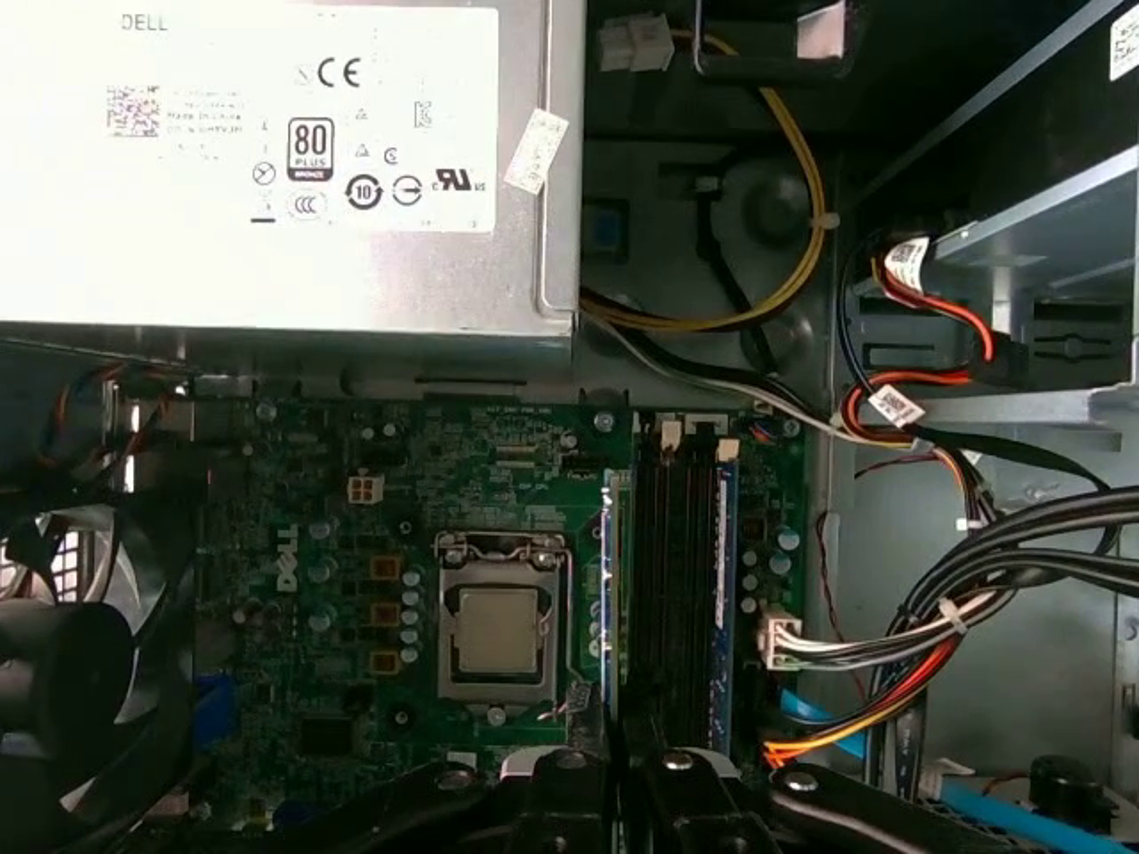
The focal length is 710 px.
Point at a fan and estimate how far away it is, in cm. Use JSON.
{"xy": [96, 694], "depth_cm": 18.0}
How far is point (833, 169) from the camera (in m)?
0.28
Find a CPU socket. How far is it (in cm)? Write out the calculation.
Position in the image: (500, 579)
Edges: (502, 532), (502, 705)
Size in the image = 705 - 532 = 173 px
True size ~ 6.6 cm
Distance = focal length * true size / size in the image = 710 * 6.6 / 173 = 27.1 cm
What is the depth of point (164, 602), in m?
0.21
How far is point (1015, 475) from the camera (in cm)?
24.3
